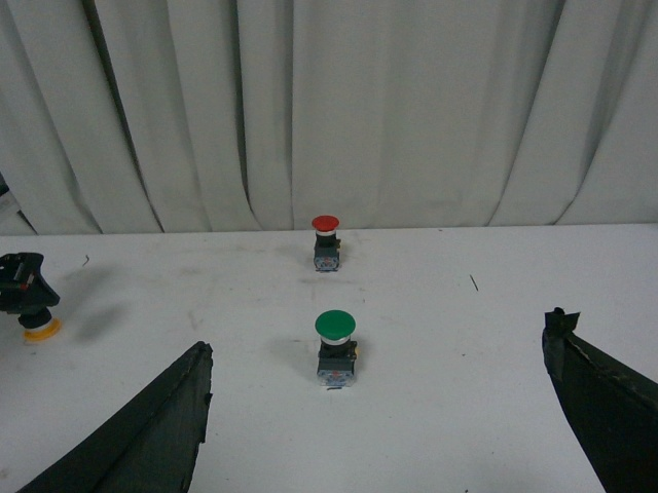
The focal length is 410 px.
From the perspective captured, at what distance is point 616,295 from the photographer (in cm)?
53.5

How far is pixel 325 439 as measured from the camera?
368 millimetres

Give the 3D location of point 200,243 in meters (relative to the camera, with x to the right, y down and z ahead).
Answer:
(-0.214, -0.013, 0.680)

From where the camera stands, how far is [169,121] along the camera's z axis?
0.588m

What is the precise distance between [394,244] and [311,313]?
0.210 m

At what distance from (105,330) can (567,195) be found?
70.5cm

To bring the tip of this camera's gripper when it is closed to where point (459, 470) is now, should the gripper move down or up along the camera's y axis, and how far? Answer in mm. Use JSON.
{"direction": "down", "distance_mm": 161}

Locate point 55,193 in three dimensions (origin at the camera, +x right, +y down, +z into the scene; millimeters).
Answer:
(-449, -95, 663)

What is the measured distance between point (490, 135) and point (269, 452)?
513 mm

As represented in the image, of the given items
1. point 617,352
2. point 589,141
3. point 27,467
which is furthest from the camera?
point 589,141

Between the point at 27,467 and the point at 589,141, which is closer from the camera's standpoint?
the point at 27,467

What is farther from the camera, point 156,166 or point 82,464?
point 156,166

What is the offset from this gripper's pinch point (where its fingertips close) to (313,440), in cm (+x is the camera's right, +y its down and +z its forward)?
(-2.3, 14.8, 26.7)

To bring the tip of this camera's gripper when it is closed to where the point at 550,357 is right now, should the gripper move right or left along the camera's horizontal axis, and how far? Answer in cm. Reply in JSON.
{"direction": "right", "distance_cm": 4.7}

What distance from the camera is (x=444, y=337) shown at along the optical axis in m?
0.476

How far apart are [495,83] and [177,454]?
1.987ft

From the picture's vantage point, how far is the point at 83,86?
55.5cm

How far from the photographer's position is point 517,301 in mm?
530

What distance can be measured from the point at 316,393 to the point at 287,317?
126 mm

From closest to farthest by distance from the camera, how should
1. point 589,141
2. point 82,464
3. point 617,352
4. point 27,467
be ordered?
1. point 82,464
2. point 27,467
3. point 617,352
4. point 589,141

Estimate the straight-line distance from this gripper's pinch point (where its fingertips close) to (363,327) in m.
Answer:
0.402

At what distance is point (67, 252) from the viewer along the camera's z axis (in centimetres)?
66.9

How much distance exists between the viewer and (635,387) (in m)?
0.076

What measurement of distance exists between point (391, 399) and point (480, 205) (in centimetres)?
39.8

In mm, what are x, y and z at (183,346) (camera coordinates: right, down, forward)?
(-170, 111, 475)

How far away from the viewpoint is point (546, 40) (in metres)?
0.528

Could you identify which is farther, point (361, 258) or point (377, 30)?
point (361, 258)
